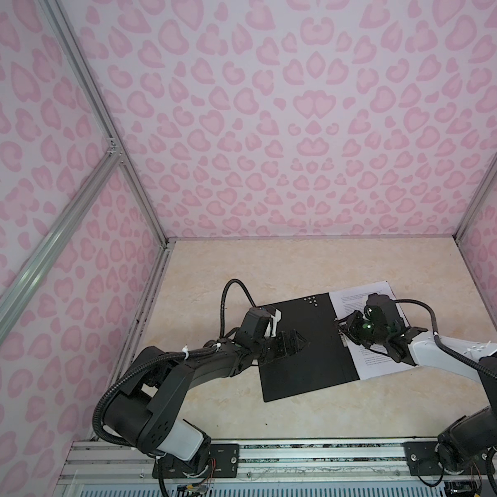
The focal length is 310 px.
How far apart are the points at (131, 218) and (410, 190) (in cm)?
98.3
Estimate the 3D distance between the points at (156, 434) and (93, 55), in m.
0.900
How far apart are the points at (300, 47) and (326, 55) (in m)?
0.071
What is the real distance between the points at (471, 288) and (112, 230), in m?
1.200
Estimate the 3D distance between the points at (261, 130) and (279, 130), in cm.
5.6
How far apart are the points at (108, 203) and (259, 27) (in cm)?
64.7
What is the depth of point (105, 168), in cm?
86.9
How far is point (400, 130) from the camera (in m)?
0.949
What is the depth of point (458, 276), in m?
1.122
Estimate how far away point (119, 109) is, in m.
0.885
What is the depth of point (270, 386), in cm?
86.6
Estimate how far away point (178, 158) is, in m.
1.004
